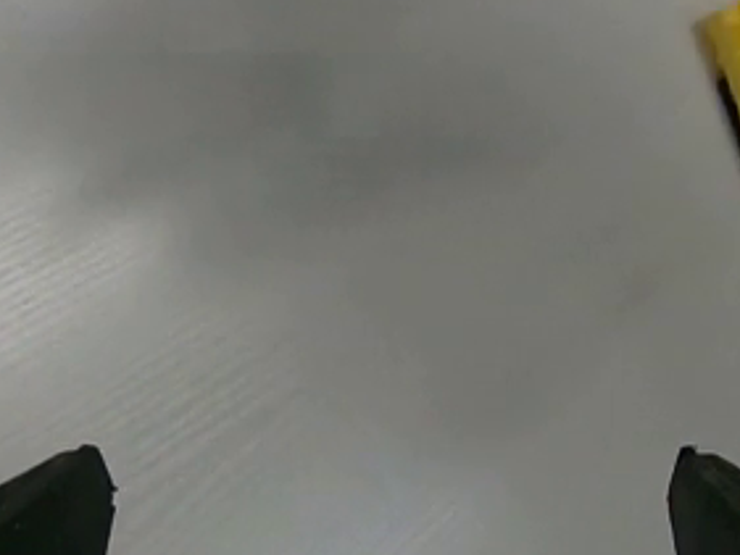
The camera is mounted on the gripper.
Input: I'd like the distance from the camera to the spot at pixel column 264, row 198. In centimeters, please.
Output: 37.0
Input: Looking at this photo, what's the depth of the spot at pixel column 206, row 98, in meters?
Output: 0.363
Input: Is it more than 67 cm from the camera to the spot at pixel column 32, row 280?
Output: No
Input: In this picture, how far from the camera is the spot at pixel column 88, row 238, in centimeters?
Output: 33.5
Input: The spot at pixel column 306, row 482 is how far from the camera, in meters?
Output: 0.365
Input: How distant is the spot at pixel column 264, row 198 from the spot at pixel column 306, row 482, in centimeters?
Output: 10.2
